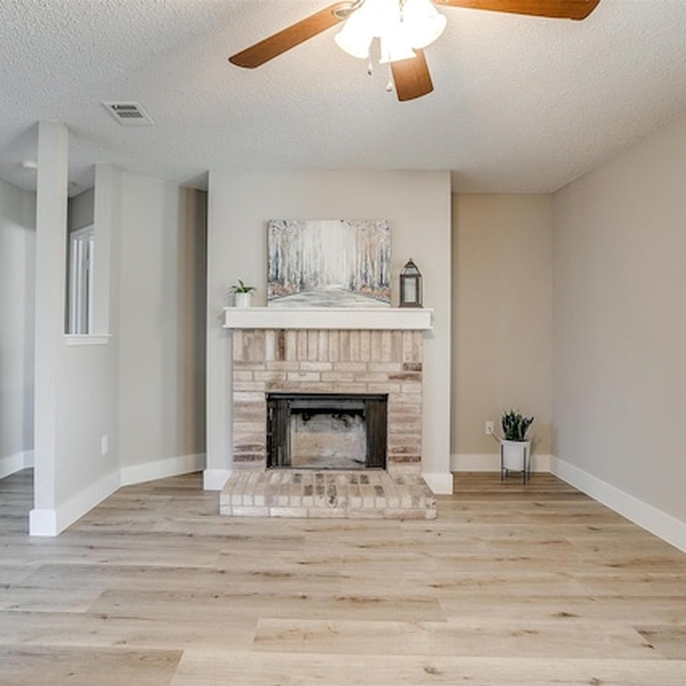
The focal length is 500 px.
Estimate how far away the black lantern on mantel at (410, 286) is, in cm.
377.7
